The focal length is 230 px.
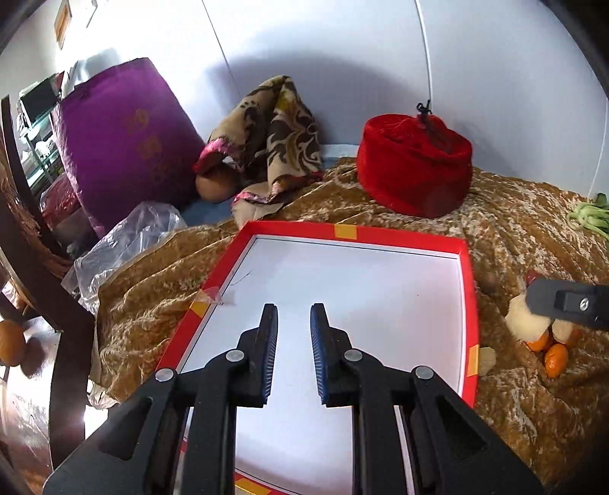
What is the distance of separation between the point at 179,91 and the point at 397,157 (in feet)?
1.950

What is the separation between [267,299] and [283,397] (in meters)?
0.105

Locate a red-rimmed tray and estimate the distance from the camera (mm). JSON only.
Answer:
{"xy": [470, 289], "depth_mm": 168}

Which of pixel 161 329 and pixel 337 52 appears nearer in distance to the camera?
pixel 161 329

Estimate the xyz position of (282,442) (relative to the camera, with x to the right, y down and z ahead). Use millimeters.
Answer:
(-9, 154, 141)

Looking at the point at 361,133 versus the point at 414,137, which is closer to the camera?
the point at 414,137

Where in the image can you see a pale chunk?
(486, 357)

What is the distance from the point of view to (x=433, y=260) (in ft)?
0.733

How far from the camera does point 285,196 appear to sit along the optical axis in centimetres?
31.9

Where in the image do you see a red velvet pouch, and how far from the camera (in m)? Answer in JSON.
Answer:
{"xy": [415, 171], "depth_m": 0.234}

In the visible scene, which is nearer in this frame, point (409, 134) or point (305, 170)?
point (409, 134)

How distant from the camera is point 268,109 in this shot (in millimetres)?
315

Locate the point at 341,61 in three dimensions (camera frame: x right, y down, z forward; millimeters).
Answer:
(80, -318, 294)

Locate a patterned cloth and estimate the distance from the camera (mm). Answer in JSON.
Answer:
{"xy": [274, 130], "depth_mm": 307}

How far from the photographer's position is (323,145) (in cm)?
42.9

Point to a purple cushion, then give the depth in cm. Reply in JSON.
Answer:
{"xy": [126, 141], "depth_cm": 26.9}

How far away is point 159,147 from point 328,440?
0.451 metres

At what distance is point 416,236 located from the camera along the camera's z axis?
0.223 meters

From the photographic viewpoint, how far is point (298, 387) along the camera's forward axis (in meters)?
0.172

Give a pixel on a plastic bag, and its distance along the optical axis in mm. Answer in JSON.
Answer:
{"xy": [126, 244], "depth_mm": 301}

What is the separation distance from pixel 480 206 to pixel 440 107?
17.4 cm

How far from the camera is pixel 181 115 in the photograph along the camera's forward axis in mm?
369

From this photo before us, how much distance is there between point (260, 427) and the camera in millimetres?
153
